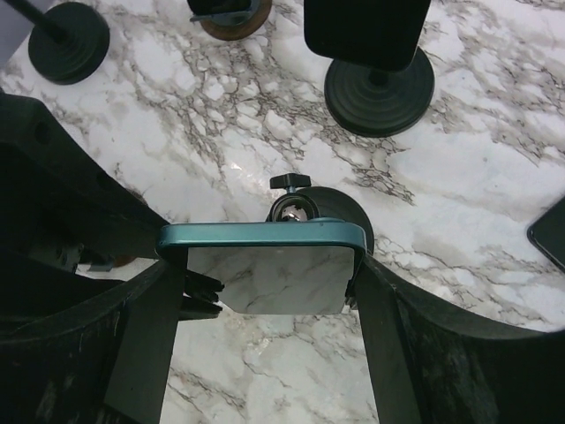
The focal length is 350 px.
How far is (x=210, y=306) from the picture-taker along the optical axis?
0.181 meters

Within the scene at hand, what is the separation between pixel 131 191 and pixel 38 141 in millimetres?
305

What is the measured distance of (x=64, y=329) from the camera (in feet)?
0.241

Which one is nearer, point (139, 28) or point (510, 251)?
point (510, 251)

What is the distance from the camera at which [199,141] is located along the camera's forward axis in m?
0.400

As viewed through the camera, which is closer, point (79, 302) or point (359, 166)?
point (79, 302)

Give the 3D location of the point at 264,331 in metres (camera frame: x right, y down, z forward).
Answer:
(-0.021, 0.119, 0.351)

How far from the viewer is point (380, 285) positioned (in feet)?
0.345

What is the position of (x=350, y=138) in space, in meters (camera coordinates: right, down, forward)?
(0.069, -0.080, 0.367)

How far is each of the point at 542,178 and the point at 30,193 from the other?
1.289ft

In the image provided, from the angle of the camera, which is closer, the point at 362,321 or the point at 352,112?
the point at 362,321

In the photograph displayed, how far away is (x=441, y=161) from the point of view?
1.134 feet

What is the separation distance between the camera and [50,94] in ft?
1.488

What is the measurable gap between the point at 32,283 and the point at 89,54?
423 millimetres

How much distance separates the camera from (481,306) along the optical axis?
1.043 ft

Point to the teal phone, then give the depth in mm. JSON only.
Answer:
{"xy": [266, 237], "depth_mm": 107}

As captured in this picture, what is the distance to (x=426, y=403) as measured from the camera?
0.073 m

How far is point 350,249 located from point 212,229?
1.79 inches
